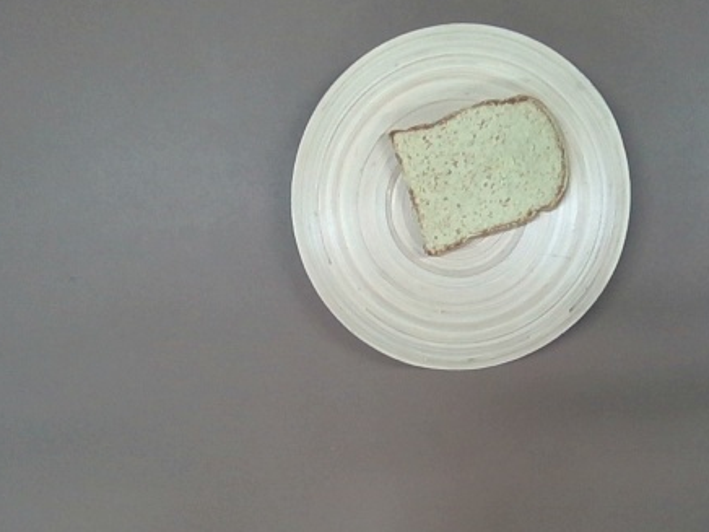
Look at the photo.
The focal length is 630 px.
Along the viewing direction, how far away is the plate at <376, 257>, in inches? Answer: Somewhere near 23.7 inches.
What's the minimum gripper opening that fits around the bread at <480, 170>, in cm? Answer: My estimate is 14.1 centimeters.
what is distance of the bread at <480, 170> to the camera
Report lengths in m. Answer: Looks like 0.564 meters.
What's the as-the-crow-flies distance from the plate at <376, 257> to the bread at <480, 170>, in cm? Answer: Close to 12.6 centimeters.
